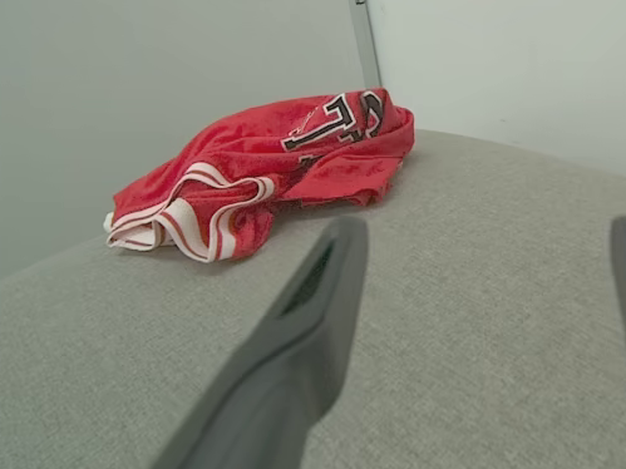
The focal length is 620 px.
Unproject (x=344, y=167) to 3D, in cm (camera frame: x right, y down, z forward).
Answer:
(2.4, -5.3, 48.8)

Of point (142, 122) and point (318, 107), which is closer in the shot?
point (318, 107)

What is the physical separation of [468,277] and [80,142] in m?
0.618

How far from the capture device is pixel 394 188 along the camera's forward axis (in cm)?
50.1

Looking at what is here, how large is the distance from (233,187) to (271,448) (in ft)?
1.302

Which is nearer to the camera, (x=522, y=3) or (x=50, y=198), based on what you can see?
(x=522, y=3)

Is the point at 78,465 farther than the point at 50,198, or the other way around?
the point at 50,198

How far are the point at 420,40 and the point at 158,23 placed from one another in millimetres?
348

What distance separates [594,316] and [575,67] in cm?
46.1

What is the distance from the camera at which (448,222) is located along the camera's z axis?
0.427 meters

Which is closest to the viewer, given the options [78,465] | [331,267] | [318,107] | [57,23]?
[331,267]

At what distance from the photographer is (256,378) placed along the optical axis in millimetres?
81

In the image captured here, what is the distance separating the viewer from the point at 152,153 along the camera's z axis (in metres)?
0.880

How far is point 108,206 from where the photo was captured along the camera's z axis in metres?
0.873

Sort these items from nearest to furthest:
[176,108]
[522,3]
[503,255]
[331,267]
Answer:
[331,267] → [503,255] → [522,3] → [176,108]

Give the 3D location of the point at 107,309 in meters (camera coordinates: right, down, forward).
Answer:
(-0.126, 0.046, 0.439)

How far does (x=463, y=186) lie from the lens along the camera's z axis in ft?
1.583

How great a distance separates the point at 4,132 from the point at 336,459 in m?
0.666

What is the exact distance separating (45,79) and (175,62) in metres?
0.147

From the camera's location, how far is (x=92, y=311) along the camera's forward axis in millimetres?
442

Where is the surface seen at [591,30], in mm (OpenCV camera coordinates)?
(302, -228, 619)

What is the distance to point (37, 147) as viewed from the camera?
81.4cm

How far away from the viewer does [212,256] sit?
0.431m
